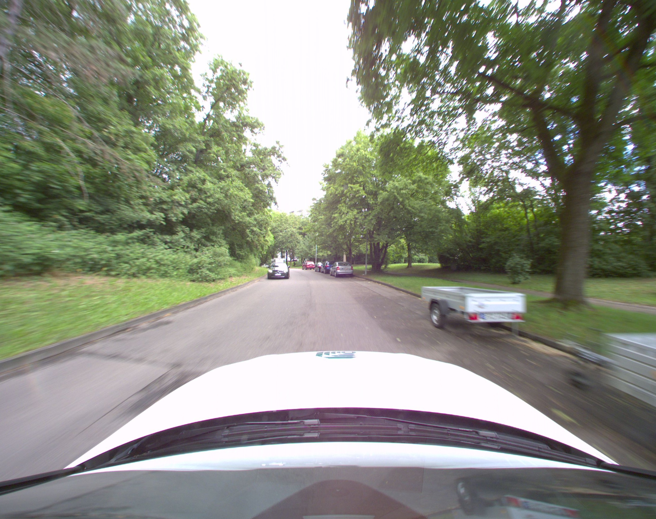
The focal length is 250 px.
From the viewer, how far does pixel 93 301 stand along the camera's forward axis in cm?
628

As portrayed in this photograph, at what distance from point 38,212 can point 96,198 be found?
1991mm

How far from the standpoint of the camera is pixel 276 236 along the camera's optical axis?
7113 cm

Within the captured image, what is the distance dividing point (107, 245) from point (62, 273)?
1779 mm

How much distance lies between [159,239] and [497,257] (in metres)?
22.7

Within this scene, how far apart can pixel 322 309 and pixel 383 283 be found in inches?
313

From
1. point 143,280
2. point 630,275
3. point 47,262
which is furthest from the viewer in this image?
point 630,275

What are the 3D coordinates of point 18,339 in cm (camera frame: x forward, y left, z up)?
(398, 510, -129)

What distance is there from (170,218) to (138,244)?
2.53 m

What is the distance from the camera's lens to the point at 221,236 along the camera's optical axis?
1764 centimetres

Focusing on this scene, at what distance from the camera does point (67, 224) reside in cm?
843

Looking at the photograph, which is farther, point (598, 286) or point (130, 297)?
point (598, 286)

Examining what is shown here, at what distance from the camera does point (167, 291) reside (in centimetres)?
894

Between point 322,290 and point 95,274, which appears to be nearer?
point 95,274

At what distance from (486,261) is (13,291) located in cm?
2688

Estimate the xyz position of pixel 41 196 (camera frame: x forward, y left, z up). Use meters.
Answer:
(7.97, 9.45, 1.98)

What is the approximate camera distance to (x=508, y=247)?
61.1 feet

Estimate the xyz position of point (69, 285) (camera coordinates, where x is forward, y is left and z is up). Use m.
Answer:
(6.67, 7.15, -0.73)

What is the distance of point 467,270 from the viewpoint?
23.7m

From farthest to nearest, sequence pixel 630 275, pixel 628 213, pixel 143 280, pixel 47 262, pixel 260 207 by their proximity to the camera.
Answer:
pixel 260 207 > pixel 628 213 > pixel 630 275 > pixel 143 280 > pixel 47 262

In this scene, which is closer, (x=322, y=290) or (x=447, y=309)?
(x=447, y=309)

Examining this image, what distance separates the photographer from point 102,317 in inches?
219

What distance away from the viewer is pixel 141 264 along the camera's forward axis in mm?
9649
